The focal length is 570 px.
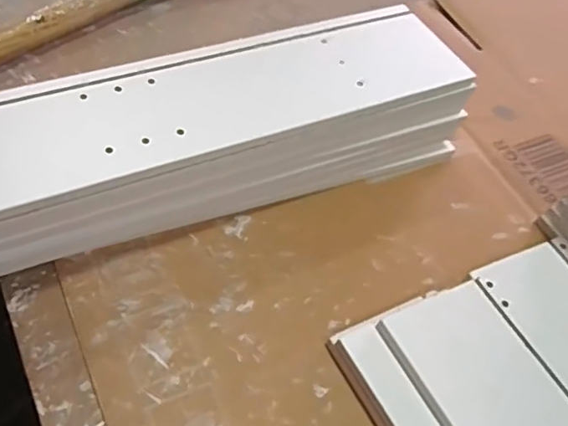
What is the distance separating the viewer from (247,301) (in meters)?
0.530

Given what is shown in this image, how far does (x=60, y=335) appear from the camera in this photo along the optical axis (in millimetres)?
467

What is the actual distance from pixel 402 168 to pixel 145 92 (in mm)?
308

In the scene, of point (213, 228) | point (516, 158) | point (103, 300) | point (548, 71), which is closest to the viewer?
point (103, 300)

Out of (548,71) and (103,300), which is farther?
(548,71)

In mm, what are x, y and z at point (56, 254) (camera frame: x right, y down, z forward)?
(-205, 38, 483)

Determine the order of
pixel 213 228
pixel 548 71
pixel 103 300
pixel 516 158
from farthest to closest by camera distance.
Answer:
pixel 548 71
pixel 516 158
pixel 213 228
pixel 103 300

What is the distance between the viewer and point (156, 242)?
53.9 cm

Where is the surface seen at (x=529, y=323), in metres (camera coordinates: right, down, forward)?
(0.199, 0.092, 0.545)

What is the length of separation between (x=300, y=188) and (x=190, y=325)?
0.188 meters

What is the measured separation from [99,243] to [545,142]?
53.3 cm

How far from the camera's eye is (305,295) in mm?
549

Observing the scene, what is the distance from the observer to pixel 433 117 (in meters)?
0.616

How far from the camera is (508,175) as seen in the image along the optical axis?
69.5cm

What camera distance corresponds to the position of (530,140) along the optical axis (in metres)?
0.739

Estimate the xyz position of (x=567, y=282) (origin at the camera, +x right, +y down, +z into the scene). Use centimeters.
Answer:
(25.0, 6.1, 59.2)

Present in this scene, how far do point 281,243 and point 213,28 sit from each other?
13.71 inches

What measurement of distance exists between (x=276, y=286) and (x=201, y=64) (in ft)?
0.722

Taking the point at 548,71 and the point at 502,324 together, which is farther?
the point at 548,71

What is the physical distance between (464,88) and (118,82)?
1.120ft

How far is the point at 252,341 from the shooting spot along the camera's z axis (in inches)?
20.05

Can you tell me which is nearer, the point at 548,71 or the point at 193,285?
the point at 193,285

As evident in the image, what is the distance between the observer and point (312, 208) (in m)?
0.608
